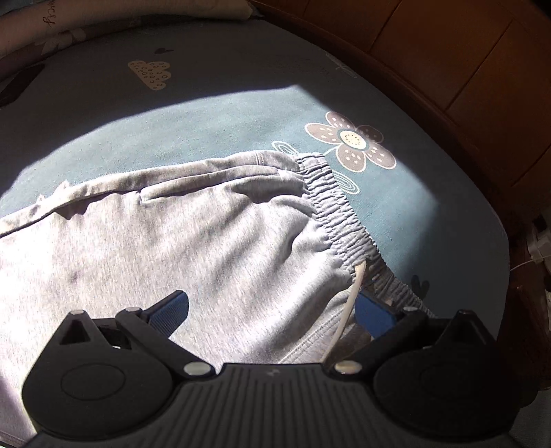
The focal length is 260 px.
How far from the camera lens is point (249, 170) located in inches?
9.73

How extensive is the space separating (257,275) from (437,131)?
0.578 meters

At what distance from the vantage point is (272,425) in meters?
0.042

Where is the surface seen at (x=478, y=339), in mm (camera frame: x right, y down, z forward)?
(69, 36, 62)

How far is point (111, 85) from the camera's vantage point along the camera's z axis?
10.74 inches

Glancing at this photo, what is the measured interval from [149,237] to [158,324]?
107 mm

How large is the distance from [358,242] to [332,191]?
60mm

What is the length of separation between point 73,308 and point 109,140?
0.178m

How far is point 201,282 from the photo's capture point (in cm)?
18.5

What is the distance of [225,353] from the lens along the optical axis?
0.163m

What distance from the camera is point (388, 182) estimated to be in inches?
12.68

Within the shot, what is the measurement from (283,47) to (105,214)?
53.9cm

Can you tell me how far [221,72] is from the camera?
35.1cm

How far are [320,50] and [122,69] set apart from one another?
0.506 meters

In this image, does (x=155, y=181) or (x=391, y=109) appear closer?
(x=155, y=181)

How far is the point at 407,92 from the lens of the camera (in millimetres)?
511

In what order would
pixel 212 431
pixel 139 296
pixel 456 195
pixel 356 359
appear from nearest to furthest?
1. pixel 212 431
2. pixel 356 359
3. pixel 139 296
4. pixel 456 195

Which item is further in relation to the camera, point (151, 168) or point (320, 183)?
point (320, 183)

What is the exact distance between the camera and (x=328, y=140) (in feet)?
1.071

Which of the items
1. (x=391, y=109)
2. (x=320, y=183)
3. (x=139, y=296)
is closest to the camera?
(x=139, y=296)

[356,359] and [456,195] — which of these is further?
[456,195]

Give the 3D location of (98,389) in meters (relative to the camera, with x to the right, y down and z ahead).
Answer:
(-0.044, 0.039, 0.045)

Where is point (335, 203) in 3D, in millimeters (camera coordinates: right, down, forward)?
(60, -29, 250)
